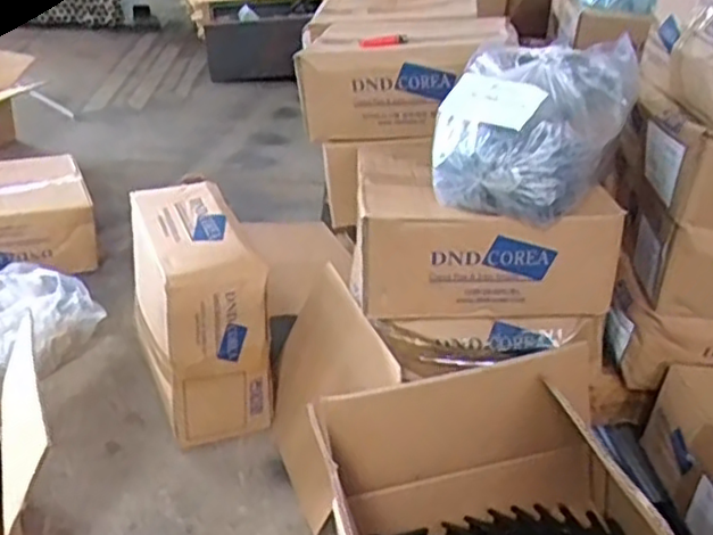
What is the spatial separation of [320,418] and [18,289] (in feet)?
2.34

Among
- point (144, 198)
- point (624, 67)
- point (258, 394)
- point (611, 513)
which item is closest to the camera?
point (611, 513)

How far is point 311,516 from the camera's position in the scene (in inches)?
40.67

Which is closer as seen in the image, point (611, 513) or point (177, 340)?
point (611, 513)

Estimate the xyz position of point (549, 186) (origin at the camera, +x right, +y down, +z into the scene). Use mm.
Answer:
(228, -96, 888)

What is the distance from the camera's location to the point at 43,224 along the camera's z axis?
151.3cm

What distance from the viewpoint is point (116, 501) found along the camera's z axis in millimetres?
1039

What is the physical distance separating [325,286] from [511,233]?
0.34 meters

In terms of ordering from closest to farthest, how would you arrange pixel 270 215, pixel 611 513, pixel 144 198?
1. pixel 611 513
2. pixel 144 198
3. pixel 270 215

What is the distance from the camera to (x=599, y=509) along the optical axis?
0.91m

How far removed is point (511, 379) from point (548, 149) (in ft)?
0.89

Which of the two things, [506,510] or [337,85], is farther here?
[337,85]

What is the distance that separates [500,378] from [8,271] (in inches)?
36.28

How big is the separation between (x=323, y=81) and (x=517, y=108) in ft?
1.30

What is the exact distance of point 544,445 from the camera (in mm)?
910

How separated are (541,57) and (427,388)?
0.47 m

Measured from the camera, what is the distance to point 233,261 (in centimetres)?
104.2

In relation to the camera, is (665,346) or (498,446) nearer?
(498,446)

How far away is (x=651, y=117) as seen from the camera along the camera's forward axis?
1046 mm

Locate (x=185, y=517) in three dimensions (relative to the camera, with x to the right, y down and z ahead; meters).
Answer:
(-0.227, 0.333, 1.032)

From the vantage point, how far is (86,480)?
41.81 inches

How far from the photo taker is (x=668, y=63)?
106.3 centimetres

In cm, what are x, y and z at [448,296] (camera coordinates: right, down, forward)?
(11.6, 3.7, 95.8)
